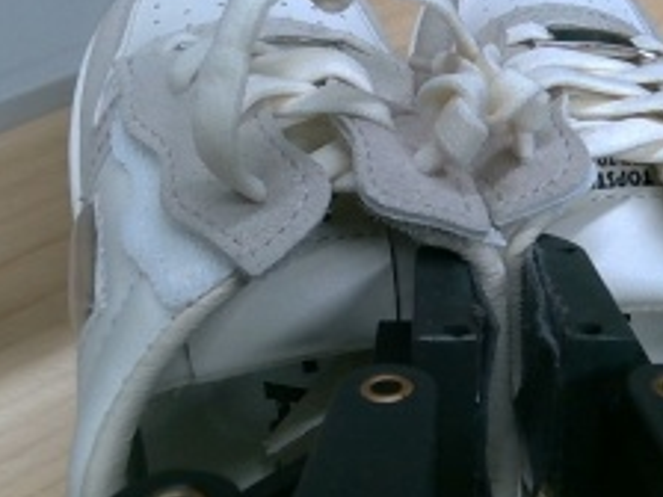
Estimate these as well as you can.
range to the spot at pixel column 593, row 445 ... 74 mm
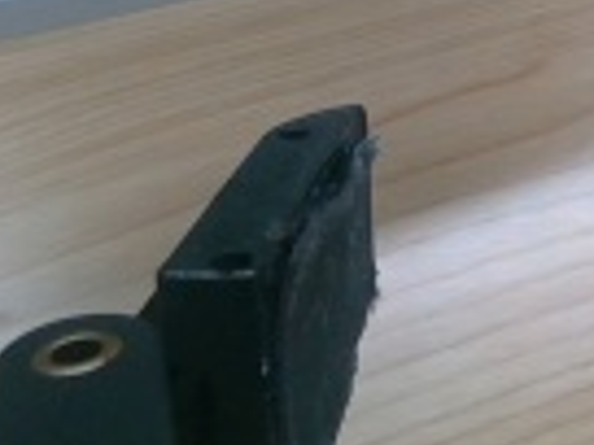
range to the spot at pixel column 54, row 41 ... 213 mm
